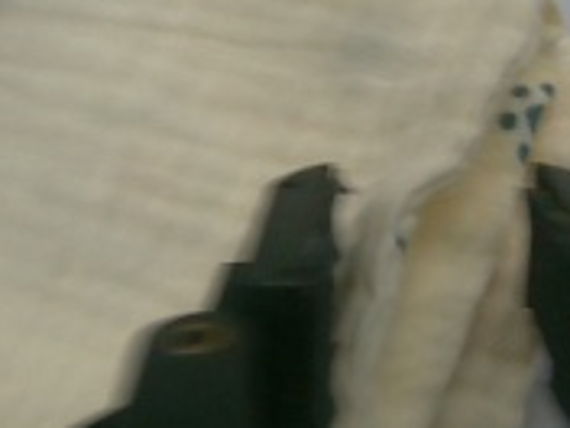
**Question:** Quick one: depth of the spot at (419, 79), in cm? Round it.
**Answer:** Looks like 12cm.

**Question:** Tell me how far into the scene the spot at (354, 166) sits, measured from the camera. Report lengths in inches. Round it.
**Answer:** 4in, roughly.

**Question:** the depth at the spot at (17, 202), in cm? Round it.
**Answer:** I'd say 13cm.

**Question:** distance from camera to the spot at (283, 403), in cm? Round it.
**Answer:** The camera is 8cm from the spot at (283, 403).

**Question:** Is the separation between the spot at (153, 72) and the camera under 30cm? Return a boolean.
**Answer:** True

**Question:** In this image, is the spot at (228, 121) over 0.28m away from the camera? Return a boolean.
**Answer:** False

